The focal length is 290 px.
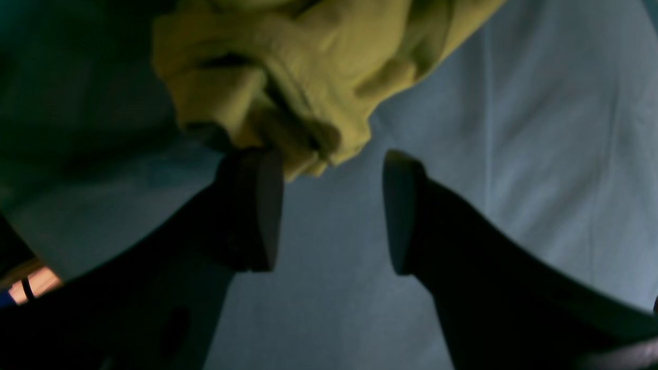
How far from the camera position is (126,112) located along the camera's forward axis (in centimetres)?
12.2

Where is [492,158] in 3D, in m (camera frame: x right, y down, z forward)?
(0.115, -0.019, 0.203)

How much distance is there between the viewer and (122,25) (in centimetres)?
12.2

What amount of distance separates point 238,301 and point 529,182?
217 millimetres

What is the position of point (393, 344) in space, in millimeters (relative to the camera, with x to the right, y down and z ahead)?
(38, 95, 172)

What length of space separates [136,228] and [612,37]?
40.9 centimetres

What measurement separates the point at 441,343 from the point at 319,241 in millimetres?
110

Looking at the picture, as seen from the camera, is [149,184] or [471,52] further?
[471,52]

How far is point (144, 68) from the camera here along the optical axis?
12.5 cm

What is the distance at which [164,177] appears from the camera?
128 mm

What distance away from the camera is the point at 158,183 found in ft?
0.418

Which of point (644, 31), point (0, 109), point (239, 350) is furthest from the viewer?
point (644, 31)

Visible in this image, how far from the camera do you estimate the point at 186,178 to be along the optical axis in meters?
0.132

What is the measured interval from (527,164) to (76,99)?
27.1 centimetres

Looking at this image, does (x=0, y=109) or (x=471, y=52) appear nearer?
(x=0, y=109)

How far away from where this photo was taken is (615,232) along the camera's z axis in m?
0.264

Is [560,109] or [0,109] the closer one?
[0,109]

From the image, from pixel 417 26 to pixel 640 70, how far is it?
308mm

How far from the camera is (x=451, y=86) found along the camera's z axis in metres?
0.191

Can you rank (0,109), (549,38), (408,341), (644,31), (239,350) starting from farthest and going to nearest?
(644,31) → (549,38) → (408,341) → (239,350) → (0,109)

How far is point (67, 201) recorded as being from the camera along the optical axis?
0.115 m

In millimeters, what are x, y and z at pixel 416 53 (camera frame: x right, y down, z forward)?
(46, -70, 154)

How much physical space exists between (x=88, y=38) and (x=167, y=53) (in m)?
0.050
